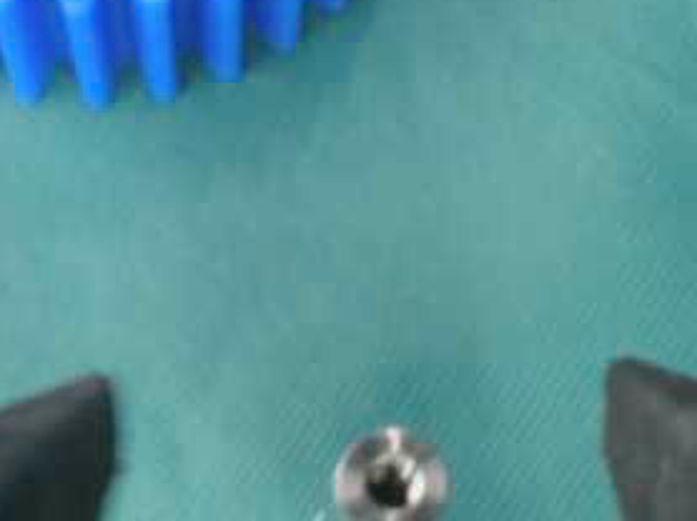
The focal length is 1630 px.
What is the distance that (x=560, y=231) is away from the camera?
0.695 ft

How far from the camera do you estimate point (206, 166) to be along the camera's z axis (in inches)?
8.35

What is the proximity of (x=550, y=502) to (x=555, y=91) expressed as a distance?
0.187 ft

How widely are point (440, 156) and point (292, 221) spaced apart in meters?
0.02

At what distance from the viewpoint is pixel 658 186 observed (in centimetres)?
21.5

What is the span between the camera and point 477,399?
0.663ft

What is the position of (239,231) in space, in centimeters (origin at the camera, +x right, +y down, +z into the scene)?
(-1.4, -0.4, 20.9)

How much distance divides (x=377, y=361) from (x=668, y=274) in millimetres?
40

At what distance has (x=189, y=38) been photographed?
0.684 ft

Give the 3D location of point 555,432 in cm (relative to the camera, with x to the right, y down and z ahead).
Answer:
(2.6, 2.1, 20.1)

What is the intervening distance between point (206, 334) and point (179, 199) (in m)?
0.02

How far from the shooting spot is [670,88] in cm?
22.0

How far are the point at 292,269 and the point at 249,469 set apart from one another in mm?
27

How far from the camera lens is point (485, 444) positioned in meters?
0.20

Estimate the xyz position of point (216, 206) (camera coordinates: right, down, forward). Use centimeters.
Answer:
(-1.7, -0.7, 21.0)

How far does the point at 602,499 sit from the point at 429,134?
5.4 cm

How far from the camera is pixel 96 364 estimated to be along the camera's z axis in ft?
0.66

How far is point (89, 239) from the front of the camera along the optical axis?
0.21 m
